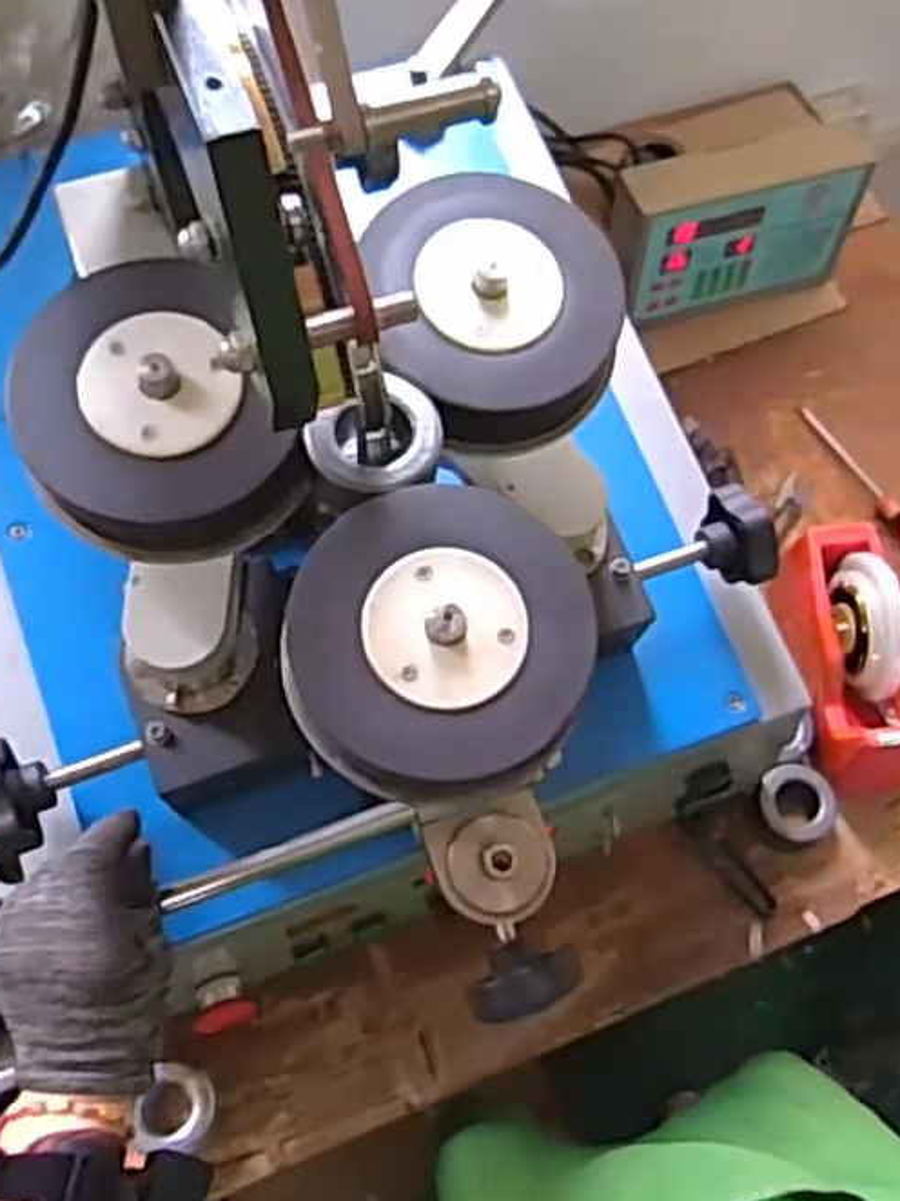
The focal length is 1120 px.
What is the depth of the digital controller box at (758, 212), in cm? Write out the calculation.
Edges: (610, 237), (874, 171)
Actual span ≈ 25.5 cm
Span in the image = √((874 - 610)² + (237 - 171)²) = 272 px
Depth = focal length · actual span / span in the image = 1120 · 25.5 / 272 = 105.0 cm
